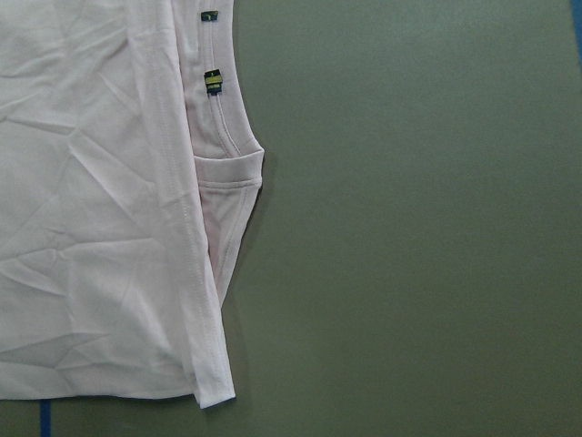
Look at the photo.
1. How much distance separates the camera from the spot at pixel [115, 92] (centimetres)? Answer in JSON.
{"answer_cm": 32.0}
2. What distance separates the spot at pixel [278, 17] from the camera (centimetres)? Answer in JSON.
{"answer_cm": 29.5}
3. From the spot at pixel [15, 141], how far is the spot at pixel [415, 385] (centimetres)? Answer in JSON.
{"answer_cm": 35.0}
